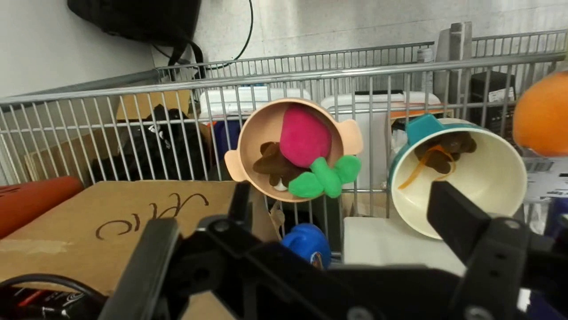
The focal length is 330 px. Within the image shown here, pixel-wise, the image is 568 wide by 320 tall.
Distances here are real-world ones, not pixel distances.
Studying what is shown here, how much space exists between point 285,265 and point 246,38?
1064 millimetres

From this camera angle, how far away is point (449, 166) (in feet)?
1.150

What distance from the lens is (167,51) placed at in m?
1.045

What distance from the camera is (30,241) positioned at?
32.4cm

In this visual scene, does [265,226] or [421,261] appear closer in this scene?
[421,261]

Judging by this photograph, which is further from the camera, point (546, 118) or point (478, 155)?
point (478, 155)

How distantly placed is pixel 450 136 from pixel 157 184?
1.173 feet

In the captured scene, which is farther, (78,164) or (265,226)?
(78,164)

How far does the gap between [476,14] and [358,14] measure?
322 millimetres

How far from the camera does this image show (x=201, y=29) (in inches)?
42.33

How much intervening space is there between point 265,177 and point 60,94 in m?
0.304

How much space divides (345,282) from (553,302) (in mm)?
82

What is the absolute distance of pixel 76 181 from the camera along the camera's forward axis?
46.5 cm

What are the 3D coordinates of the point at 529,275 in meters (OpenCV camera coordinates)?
(0.086, 0.040, 0.114)

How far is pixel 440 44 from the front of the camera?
2.726ft

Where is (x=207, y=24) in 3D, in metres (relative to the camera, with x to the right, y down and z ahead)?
(-0.250, -0.443, 1.067)

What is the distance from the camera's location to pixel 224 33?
106.5 cm

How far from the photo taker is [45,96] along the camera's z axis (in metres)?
0.459

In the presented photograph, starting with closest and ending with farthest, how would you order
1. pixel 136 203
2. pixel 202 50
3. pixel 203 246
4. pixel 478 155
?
pixel 203 246 < pixel 478 155 < pixel 136 203 < pixel 202 50

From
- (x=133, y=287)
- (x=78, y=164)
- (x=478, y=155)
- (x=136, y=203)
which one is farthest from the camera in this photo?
(x=78, y=164)

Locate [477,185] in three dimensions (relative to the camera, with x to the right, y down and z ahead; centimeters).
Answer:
(21.3, 2.7, 35.7)

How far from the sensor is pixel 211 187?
402mm

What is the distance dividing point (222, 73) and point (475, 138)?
2.896 feet
